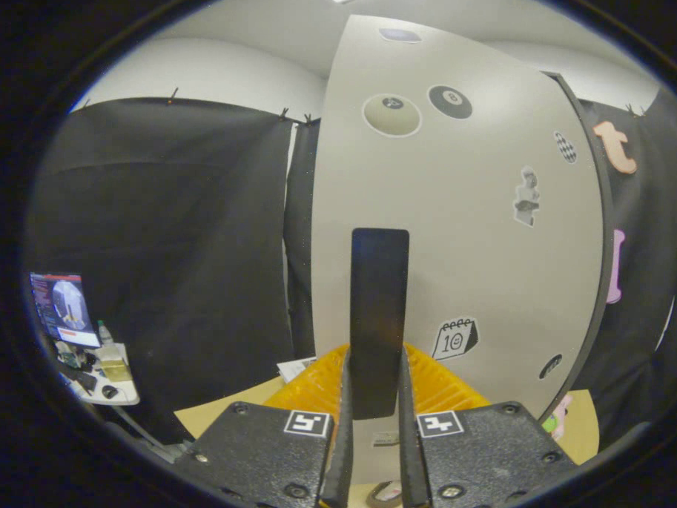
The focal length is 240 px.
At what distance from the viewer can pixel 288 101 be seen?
1.514 meters

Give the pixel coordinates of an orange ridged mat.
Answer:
(311, 390)

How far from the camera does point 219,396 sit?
862 mm

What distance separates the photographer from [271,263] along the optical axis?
1.087 m

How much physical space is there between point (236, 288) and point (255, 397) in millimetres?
542

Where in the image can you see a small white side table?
[119,394]

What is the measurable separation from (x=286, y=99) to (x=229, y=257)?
1.528 m

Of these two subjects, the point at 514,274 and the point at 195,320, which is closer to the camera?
the point at 514,274

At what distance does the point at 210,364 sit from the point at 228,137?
3.945 ft

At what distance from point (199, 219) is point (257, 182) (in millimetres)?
345

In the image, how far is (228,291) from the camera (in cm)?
96.0

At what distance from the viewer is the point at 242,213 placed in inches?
39.69

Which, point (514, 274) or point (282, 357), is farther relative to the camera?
point (282, 357)

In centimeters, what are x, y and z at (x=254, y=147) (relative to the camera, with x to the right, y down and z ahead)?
(-43.5, -59.3, 102.1)

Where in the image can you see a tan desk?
(207, 417)

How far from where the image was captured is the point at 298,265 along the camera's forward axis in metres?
1.125

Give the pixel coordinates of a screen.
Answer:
[62, 308]

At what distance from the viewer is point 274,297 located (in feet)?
3.556

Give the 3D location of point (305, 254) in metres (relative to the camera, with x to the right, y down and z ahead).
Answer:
(-0.152, 0.000, 1.104)

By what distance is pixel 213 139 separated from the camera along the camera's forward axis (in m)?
0.863

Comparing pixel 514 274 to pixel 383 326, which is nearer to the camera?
pixel 383 326

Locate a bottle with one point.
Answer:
(105,333)
